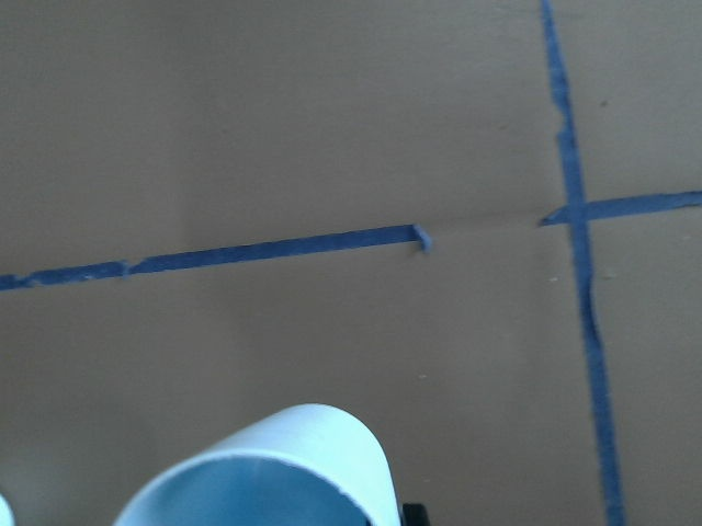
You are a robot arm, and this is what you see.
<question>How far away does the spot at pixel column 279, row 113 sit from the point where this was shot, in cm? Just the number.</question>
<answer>30.2</answer>
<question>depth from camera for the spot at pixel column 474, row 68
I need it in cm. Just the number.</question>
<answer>28.5</answer>
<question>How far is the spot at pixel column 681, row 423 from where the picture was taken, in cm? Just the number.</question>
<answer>27.4</answer>
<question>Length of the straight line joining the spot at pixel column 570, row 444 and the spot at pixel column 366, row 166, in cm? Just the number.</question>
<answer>19.5</answer>
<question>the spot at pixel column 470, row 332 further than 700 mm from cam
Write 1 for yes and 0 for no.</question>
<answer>0</answer>
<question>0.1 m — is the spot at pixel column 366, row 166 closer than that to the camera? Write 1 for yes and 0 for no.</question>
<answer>0</answer>
